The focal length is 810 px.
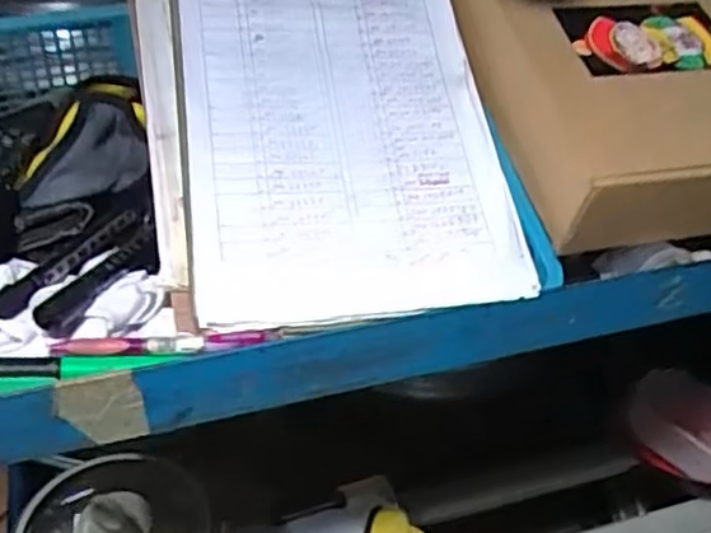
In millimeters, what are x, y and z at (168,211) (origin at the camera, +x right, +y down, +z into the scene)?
(-122, -36, 526)

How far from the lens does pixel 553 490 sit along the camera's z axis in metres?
1.165

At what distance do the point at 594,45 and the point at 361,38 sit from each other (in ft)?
0.565

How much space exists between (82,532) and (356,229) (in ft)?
1.578

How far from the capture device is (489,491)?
3.810 feet

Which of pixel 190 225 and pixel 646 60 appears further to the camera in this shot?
pixel 646 60

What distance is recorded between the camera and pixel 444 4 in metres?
0.656

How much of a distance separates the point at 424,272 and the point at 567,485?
29.69 inches

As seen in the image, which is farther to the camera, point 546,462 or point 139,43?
point 546,462

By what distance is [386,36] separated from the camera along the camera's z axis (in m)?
0.634

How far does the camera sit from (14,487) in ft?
3.125

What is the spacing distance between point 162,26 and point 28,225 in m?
0.178

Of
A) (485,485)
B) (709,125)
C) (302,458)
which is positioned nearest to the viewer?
(709,125)

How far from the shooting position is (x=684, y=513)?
44.38 inches

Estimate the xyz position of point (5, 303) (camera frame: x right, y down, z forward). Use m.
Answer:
(-0.207, 0.022, 0.477)

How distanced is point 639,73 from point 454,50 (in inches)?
5.40

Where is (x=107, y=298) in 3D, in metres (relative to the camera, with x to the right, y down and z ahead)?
(-0.149, 0.019, 0.485)

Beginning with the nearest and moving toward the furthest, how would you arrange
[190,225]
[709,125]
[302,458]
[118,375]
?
[118,375] < [190,225] < [709,125] < [302,458]

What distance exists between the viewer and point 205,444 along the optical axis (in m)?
1.586

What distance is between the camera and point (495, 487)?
116.3cm

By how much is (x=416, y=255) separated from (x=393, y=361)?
0.232 feet

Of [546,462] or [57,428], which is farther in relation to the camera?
[546,462]

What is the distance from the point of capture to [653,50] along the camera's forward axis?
0.597m
